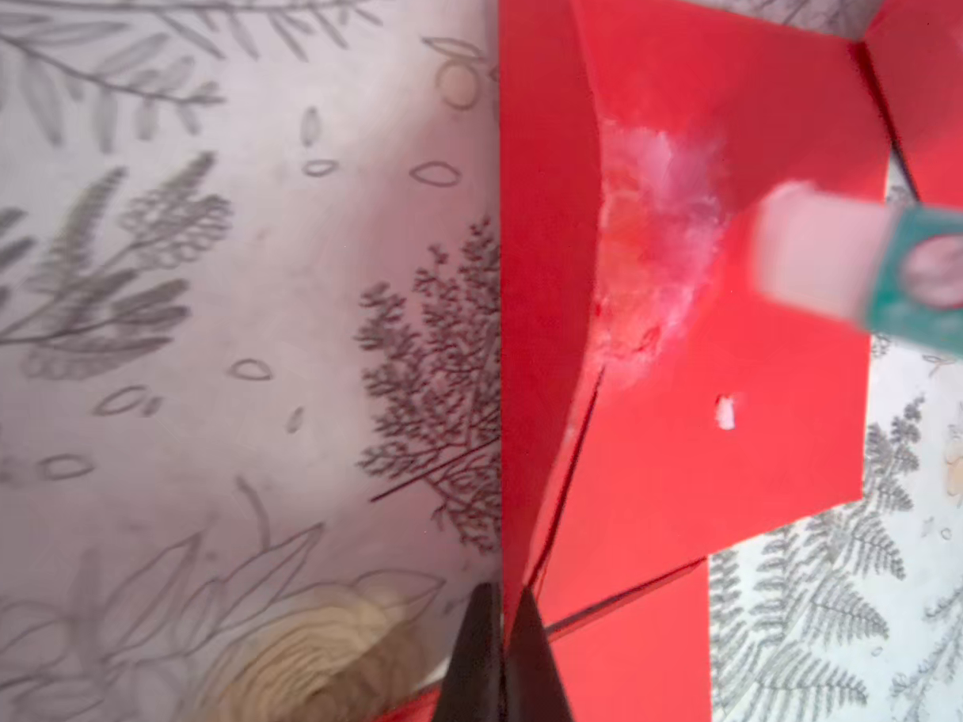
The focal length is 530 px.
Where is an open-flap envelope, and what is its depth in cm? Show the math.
Location: (722, 104)
Edge pixels: (693, 4), (697, 559)
Span in the image = sqrt((697 - 693)^2 + (559 - 4)^2) = 555 px
Actual span ≈ 10.7 cm
Depth = focal length * actual span / span in the image = 530 * 10.7 / 555 = 10.2 cm
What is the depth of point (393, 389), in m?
0.086
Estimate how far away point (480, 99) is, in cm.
8.7
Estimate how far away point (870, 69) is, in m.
0.122
